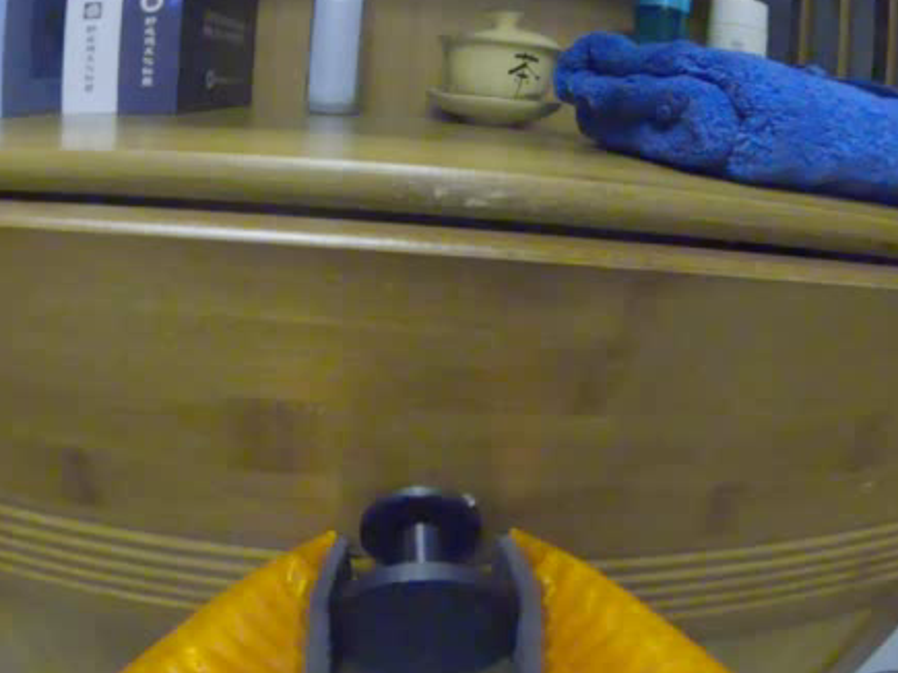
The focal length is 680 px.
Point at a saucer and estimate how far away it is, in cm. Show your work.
Location: (486, 108)
Opposite edges: (433, 104), (549, 113)
Size in pixels = √((549 - 433)² + (113 - 104)²) = 116 px
Physical size ≈ 7.2 cm
Distance from the camera = focal length × physical size / size in pixels = 680 × 7.2 / 116 = 42.2 cm
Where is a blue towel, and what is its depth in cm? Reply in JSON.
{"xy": [698, 108], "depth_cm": 21.8}
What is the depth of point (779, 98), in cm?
20.2
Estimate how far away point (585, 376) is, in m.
0.143
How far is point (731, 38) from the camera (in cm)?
41.3
